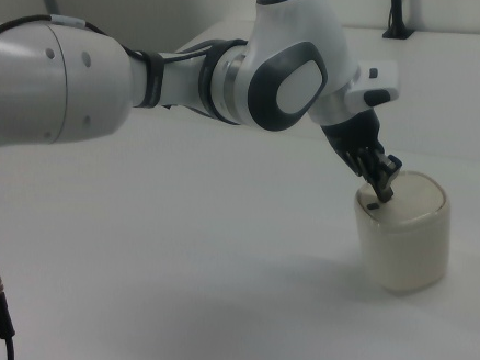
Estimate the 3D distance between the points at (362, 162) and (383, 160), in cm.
3.2
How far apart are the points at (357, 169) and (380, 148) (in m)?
0.066
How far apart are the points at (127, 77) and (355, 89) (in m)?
0.304
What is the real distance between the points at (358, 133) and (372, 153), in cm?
3.8
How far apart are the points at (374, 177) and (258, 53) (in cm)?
28.2
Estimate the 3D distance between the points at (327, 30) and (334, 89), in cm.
7.7
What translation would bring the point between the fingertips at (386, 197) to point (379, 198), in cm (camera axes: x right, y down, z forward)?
-1.1, 0.1, -0.8
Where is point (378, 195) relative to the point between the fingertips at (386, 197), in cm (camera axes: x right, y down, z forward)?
-1.3, -0.2, -1.1
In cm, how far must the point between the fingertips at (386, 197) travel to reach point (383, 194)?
1.8
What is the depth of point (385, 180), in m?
0.911
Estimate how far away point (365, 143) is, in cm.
88.0
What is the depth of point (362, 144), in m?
0.880
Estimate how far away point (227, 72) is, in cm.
76.4
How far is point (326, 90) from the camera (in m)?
0.816
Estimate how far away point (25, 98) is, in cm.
55.8
